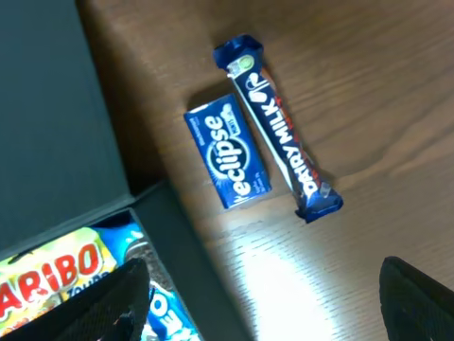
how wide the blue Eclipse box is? 3.8 cm.
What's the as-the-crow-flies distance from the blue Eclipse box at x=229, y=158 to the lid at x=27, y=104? 13.2 cm.
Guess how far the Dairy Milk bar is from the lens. 21.5 cm.
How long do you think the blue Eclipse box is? 7.5 cm.
